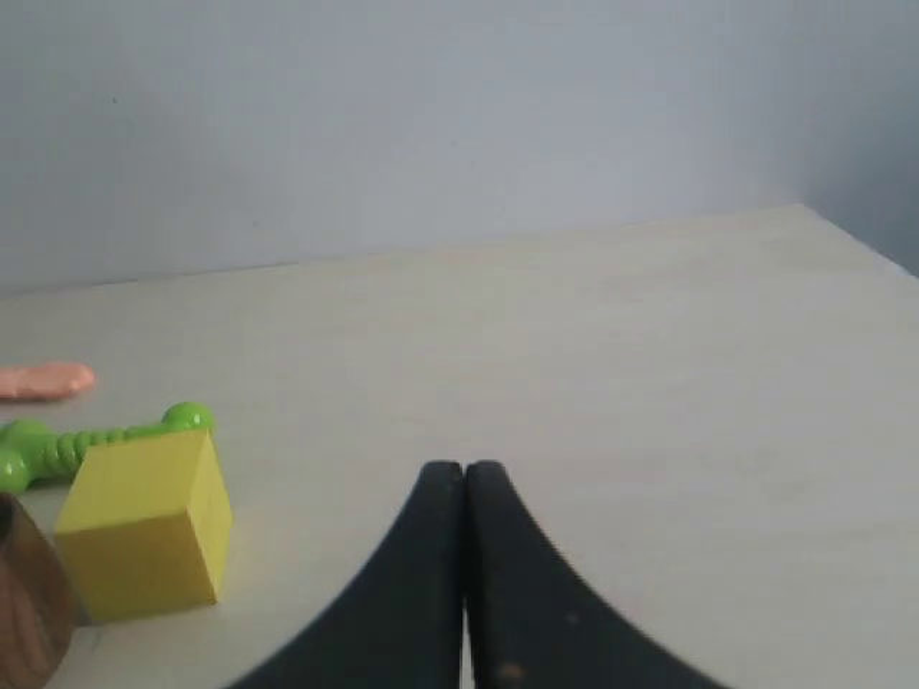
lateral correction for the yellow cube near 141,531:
left
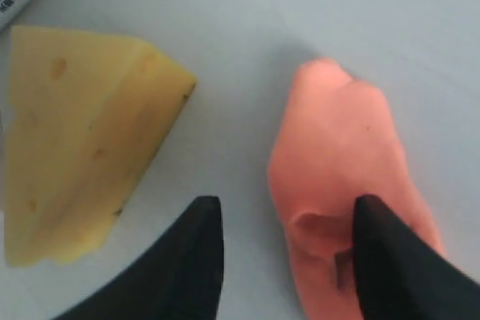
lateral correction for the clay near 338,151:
right
